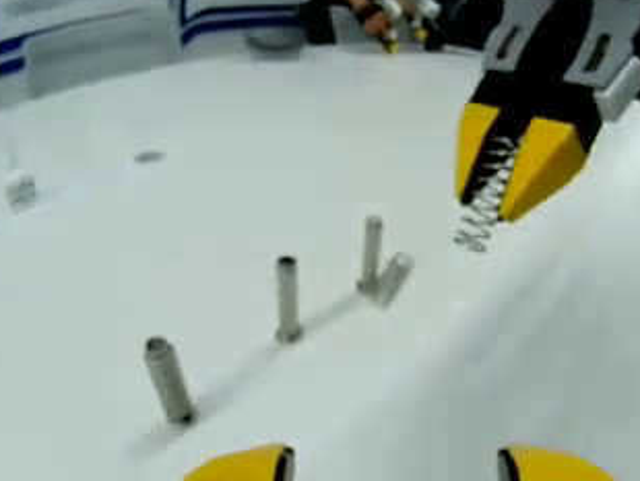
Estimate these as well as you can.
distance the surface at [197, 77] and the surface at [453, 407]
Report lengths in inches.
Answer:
35 in
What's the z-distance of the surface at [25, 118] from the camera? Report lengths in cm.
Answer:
69 cm
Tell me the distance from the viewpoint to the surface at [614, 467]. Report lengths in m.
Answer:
0.18 m
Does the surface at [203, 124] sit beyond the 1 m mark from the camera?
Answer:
No
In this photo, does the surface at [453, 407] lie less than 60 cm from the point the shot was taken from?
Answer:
Yes
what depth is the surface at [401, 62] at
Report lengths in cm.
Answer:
117 cm
